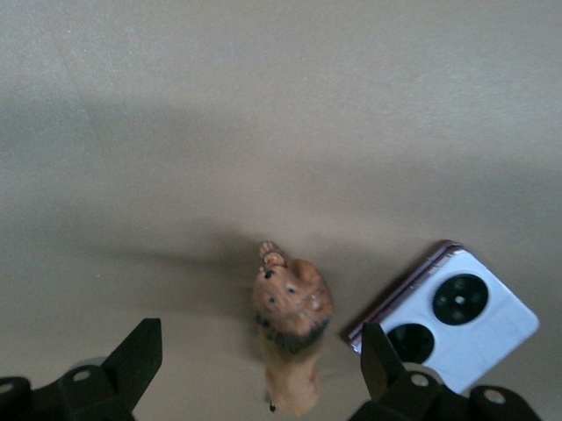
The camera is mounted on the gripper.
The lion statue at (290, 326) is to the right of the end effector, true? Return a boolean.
true

